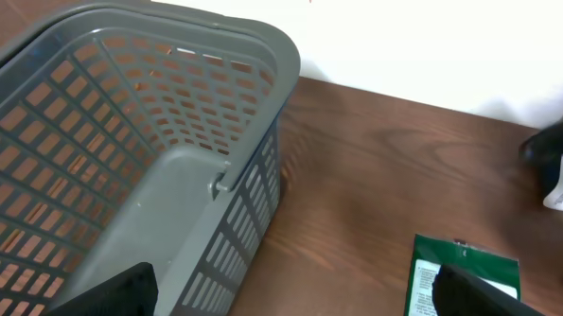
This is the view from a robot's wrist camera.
does the tool need to go right to center on the grey plastic basket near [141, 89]
Return a boolean.
False
Is the green packet within a radius of 700 mm around the gripper fingertips? Return a boolean.
True
If the hand keeps moving straight where it points, how far until the fingertips are level with the grey plastic basket? (in mm) Tell me briefly.
365 mm.
